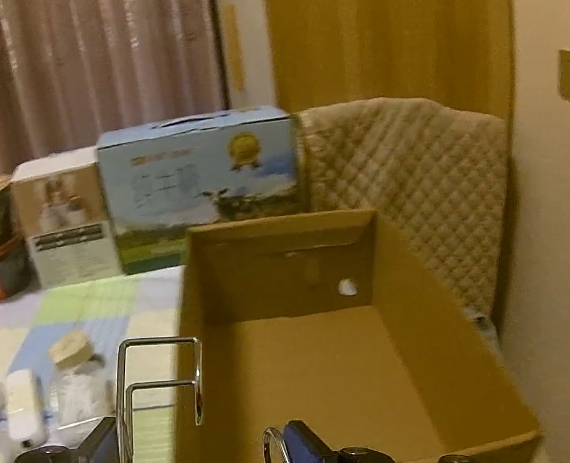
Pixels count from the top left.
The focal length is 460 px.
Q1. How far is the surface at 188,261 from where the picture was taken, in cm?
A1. 42.9 cm.

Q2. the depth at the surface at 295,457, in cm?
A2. 11.2 cm.

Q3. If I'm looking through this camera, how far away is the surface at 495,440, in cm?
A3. 26.9 cm.

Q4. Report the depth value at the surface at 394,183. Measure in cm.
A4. 80.8 cm.

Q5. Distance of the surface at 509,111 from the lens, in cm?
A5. 86.9 cm.

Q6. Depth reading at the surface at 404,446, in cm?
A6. 36.5 cm.

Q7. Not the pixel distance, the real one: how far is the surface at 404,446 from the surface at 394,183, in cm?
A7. 52.7 cm.

